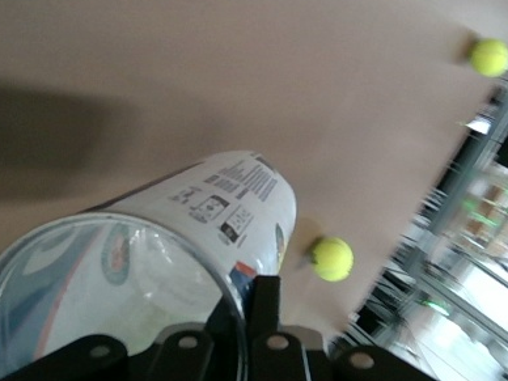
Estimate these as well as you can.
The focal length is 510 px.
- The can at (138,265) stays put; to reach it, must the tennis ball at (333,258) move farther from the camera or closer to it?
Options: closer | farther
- closer
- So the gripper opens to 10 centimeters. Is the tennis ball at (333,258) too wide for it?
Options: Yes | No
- No
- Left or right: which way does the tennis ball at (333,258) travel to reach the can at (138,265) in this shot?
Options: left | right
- left
